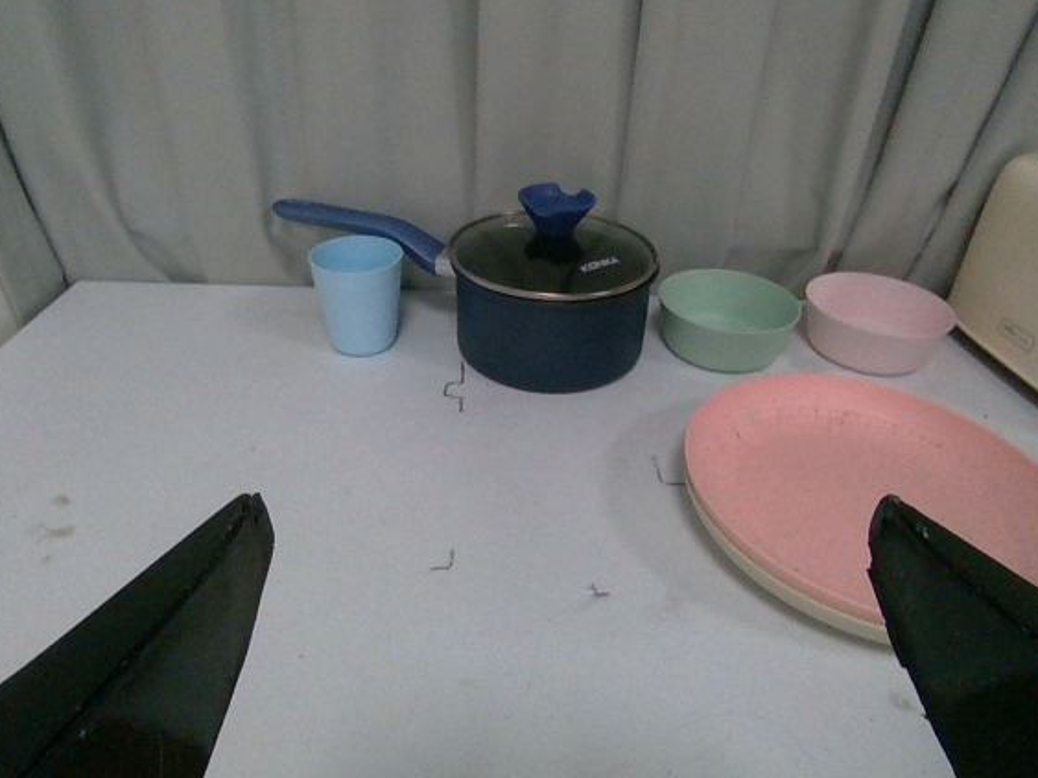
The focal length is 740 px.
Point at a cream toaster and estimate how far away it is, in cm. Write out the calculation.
Pixel: (1014, 294)
Edges: (1014, 161), (1014, 371)
Apparent size = 371 - 161 = 210 px
Physical size: about 17.7 cm
Depth = focal length * physical size / apparent size = 740 * 17.7 / 210 = 62.4 cm
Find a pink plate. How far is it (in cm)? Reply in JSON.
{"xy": [793, 456], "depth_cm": 50.8}
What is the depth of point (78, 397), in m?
0.569
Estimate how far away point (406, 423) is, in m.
0.547
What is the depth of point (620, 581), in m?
0.421
